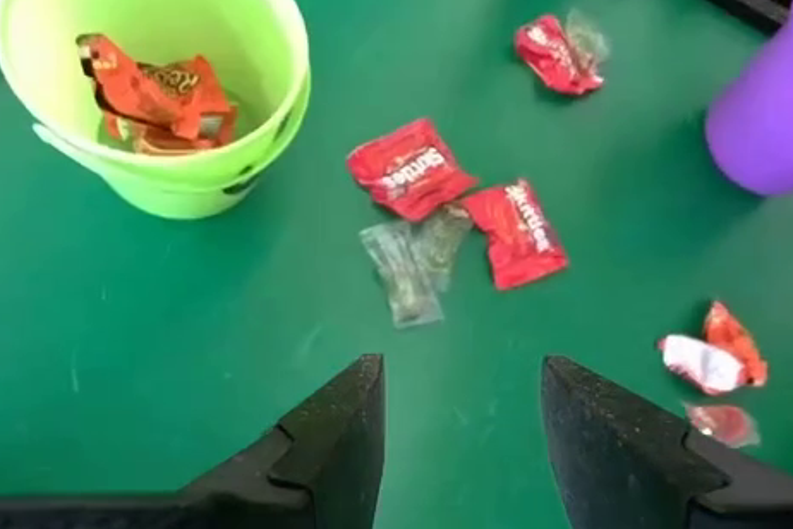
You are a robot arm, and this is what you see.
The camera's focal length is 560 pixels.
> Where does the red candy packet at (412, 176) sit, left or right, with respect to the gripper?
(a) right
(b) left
(b)
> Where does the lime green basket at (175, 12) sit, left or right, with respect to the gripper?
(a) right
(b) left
(b)
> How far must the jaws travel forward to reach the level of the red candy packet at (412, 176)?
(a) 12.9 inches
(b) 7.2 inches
(a)
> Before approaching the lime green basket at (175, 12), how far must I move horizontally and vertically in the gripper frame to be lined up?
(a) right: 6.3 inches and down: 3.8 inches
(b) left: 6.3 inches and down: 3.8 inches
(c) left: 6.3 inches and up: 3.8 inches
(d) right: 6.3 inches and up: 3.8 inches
(c)
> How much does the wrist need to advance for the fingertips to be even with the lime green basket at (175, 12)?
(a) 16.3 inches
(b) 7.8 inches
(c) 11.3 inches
(c)
